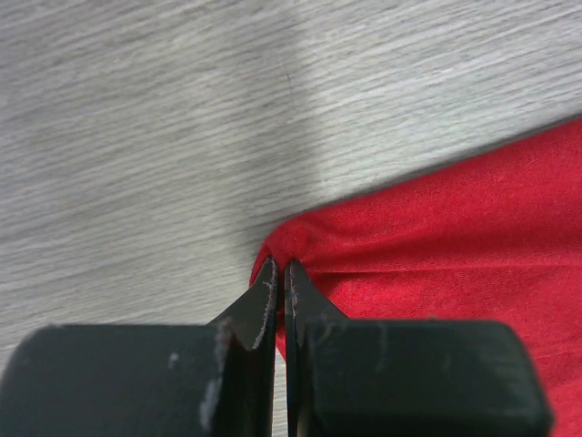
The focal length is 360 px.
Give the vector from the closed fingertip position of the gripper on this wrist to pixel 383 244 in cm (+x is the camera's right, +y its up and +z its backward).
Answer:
(4.2, 0.8, -0.1)

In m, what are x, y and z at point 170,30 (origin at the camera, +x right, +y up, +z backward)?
(-0.042, 0.065, -0.122)

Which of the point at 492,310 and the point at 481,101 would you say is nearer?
the point at 481,101

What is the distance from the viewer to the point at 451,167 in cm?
13.8

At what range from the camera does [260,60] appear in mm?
125

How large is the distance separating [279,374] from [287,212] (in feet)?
0.246

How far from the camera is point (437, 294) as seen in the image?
6.43 inches

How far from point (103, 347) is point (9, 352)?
196 millimetres

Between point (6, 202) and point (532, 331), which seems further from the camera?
point (532, 331)

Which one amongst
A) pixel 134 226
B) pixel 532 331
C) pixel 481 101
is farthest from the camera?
pixel 532 331

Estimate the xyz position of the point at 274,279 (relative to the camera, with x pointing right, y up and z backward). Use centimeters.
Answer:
(-0.6, -1.9, -11.7)

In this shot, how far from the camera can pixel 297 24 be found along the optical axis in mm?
121

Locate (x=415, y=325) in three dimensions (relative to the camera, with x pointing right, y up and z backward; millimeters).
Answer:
(12, -10, -34)

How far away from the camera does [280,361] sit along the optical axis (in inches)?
3.18

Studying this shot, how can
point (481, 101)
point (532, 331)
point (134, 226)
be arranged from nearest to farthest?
point (481, 101)
point (134, 226)
point (532, 331)

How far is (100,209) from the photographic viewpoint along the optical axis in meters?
0.147

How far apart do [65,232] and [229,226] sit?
70 mm

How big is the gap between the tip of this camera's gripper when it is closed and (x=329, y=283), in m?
0.025

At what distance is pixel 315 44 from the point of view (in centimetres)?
12.3

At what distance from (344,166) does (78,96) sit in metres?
0.102

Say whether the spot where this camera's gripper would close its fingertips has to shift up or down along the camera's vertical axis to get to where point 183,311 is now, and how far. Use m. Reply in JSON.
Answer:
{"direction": "down", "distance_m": 0.024}

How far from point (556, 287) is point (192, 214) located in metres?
0.166

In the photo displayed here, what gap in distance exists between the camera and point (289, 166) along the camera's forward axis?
13.9 centimetres

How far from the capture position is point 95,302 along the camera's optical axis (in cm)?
16.4

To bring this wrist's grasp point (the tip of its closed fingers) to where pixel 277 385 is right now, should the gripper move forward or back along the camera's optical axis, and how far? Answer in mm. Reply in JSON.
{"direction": "back", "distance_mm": 66}

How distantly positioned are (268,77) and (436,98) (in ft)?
0.200

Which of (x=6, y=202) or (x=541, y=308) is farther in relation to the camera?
(x=541, y=308)
